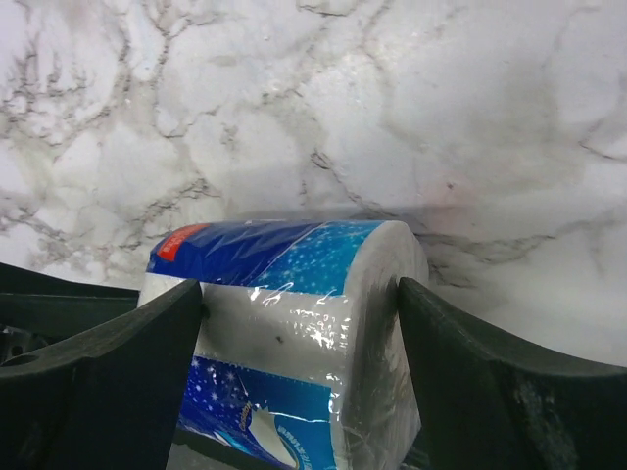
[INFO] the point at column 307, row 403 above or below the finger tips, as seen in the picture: below
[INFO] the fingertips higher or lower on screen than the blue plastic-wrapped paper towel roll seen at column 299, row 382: higher
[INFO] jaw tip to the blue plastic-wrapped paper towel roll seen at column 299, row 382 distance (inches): 1.5
